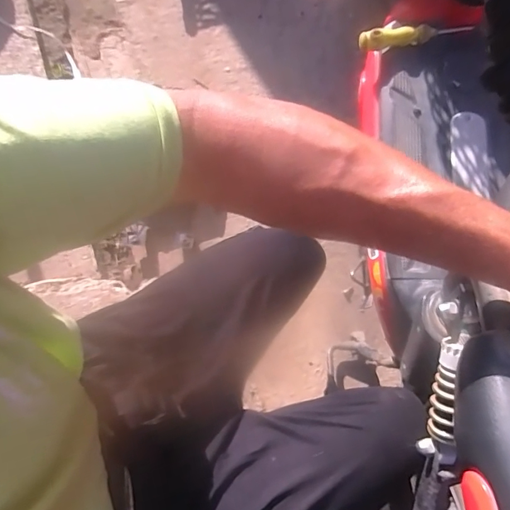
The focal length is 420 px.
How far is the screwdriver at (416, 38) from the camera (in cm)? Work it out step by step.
Edges: (358, 47), (474, 26)
Actual size across the line of sight ≈ 18.7 cm
Apparent size = √((474 − 358)² + (47 − 26)²) = 118 px
Distance = focal length × actual size / apparent size = 420 × 18.7 / 118 = 66.6 cm
